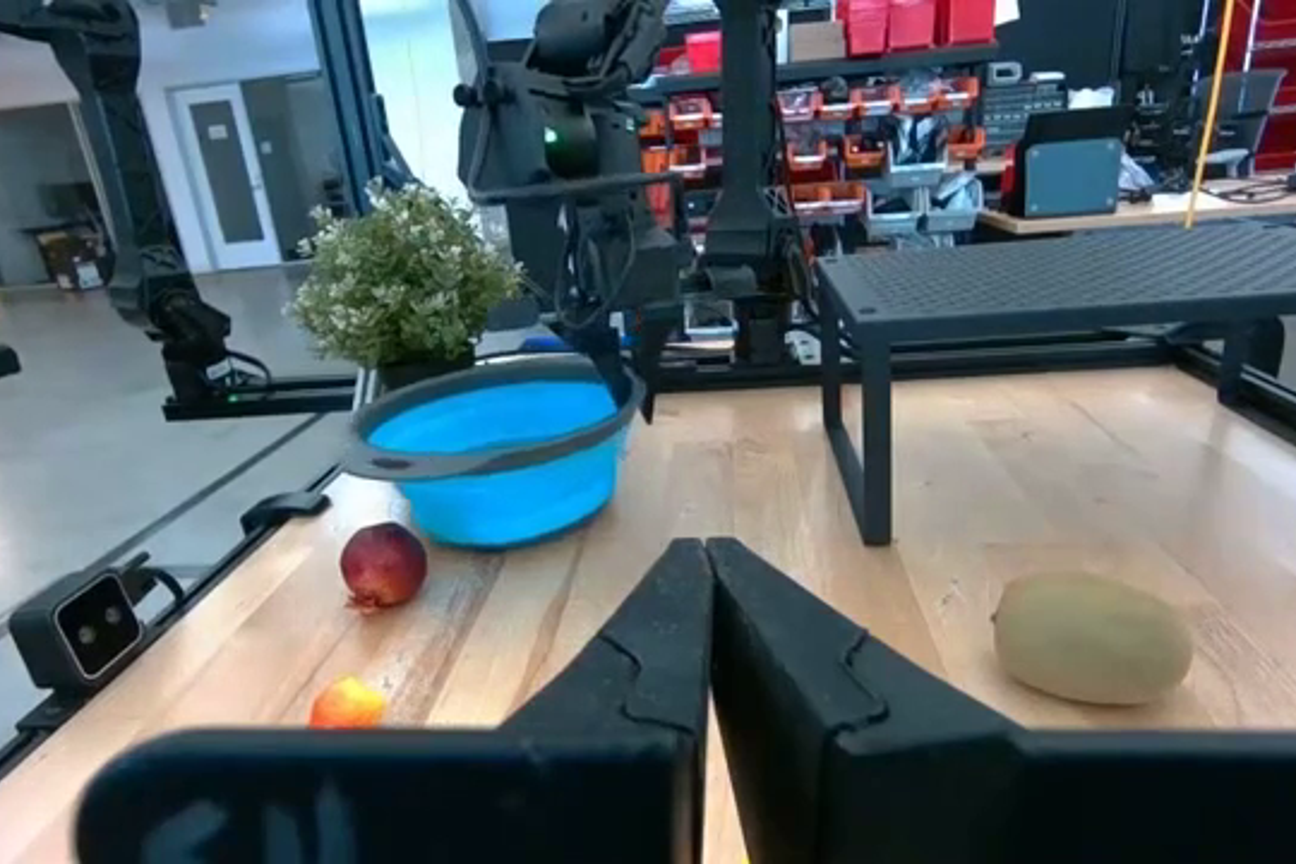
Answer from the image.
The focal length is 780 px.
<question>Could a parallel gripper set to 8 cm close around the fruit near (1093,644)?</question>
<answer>yes</answer>
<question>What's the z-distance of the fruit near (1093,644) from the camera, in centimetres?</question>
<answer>~30.8 cm</answer>
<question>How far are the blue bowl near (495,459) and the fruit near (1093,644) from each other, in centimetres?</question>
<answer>~29.2 cm</answer>
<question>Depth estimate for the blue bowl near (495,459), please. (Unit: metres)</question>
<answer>~0.425 m</answer>
